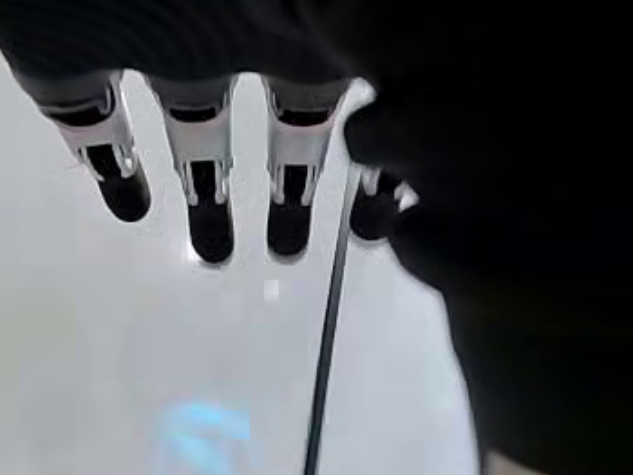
What's the distance to point (20, 56) from the camera position in millimetres? A rough figure will do. 83mm.
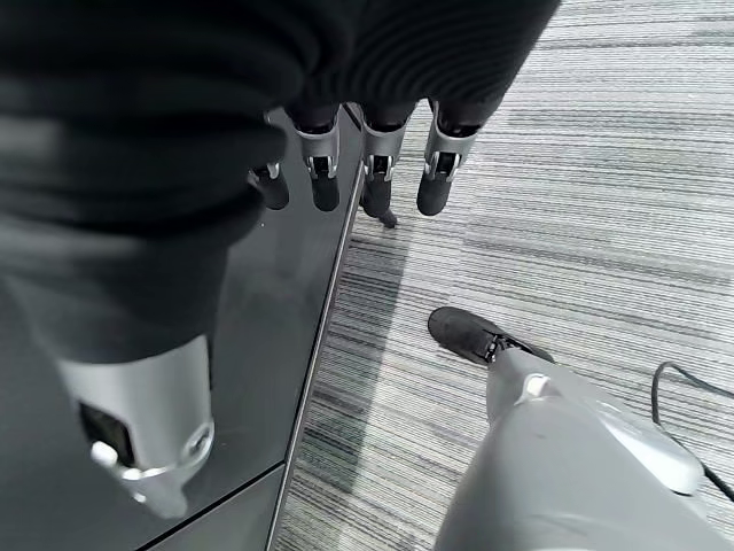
What's the distance to point (135, 416) from the camera position in millimetres? A rough figure will do. 70mm.
